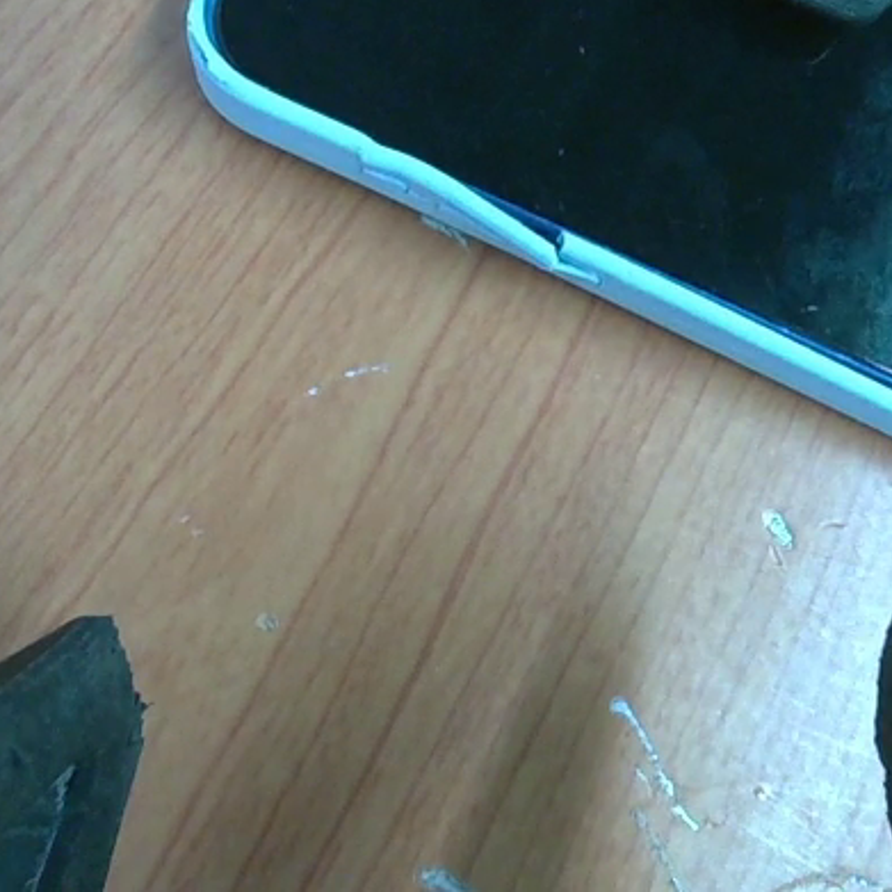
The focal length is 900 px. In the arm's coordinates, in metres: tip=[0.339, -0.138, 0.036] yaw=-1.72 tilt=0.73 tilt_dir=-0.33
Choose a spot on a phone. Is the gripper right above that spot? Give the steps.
Phone: pixel (503, 12)
Going straight down, the gripper lands at: (473, 658)
Error right in the image: about 0.002 m
Error up in the image: about 0.091 m
Image right, in the arm's axes = (cos(yaw), sin(yaw)) = (cos(-1.72), sin(-1.72)) = (-0.149, -0.989)
Image up, in the arm's axes = (-sin(yaw), cos(yaw)) = (0.989, -0.149)
Move = error right * image right + error up * image up = 0.002 * (-0.149, -0.989) + 0.091 * (0.989, -0.149) = (0.090, -0.016) m
New position = tip + move = (0.339, -0.138) + (0.090, -0.016) = (0.429, -0.154) m
Distance to move = sqrt(0.090^2 + (-0.016)^2) = 0.091 m
Lined up (within 0.02 m)? 0.091 >= 0.02, so no
